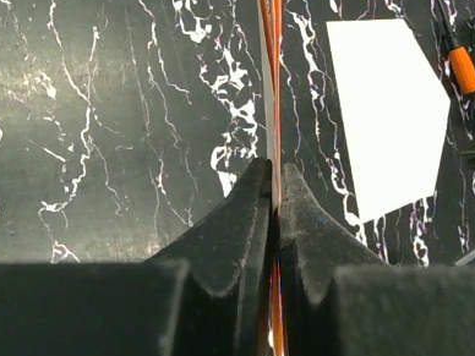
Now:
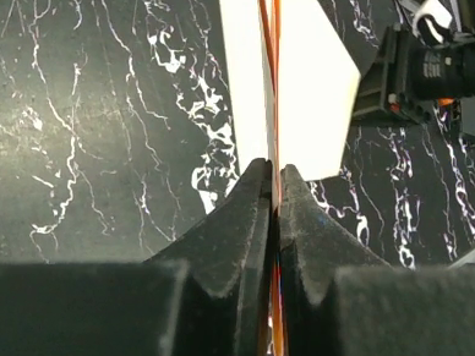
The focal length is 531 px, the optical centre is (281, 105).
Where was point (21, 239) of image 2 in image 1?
[29, 216]
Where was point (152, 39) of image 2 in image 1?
[177, 4]
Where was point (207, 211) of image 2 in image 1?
[220, 198]
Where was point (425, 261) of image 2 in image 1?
[437, 253]
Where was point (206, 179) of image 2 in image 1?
[226, 159]
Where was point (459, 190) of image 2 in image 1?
out of view
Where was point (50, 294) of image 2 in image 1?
on the gripper
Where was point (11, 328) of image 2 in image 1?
on the gripper
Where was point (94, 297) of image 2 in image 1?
on the gripper
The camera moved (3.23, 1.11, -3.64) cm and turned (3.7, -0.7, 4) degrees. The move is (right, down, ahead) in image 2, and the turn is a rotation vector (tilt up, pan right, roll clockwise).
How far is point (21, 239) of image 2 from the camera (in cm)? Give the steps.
Same point in image 1: (29, 216)
Lens distortion: small
With the camera's turn undone = (29, 216) rotated by (-3.7, 0.7, -4) degrees = (42, 269)
Shift in y = 269 - 239 = 30 px
Pixels from centre = 269 - 105 = 164 px
Depth = (focal length * move down - pixels from centre * move ahead) / shift = (531 * 1.11 - 164 * (-3.64)) / 30 = (589.41 - (-596.96)) / 30 = 1186.37 / 30 = 39.5 cm
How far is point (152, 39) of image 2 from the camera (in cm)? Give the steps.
Same point in image 1: (177, 4)
Lens distortion: small
With the camera's turn undone = (177, 4) rotated by (-3.7, 0.7, -4) degrees = (179, 46)
Shift in x = 179 - 152 = 27 px
Pixels from centre = 179 - 281 = -102 px
Depth = (focal length * move right - pixels from centre * move ahead) / shift = (531 * 3.23 - (-102) * (-3.64)) / 27 = (1715.13 - 371.28) / 27 = 1343.85 / 27 = 49.8 cm
